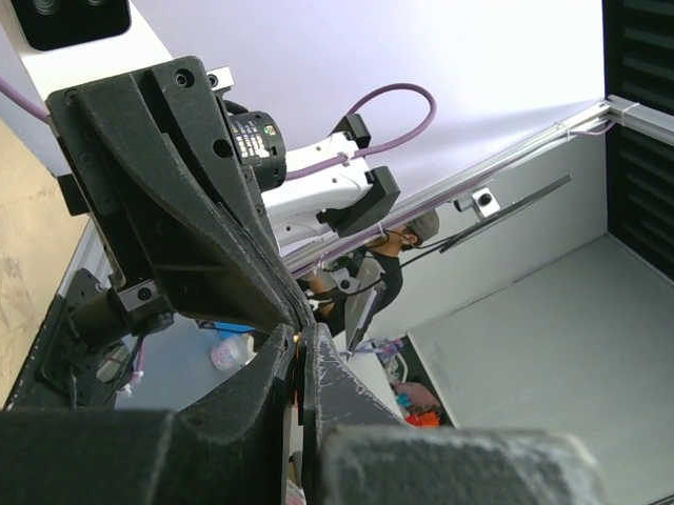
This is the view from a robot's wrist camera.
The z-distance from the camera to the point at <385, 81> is 77 cm.
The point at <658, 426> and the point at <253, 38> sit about 278 cm from each other.
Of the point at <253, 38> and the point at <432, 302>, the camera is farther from the point at <432, 302>.
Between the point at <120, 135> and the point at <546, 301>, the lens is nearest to the point at <120, 135>.
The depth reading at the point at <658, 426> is 238 cm.
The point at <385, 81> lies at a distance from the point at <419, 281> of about 247 cm.
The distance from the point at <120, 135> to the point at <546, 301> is 339 cm.
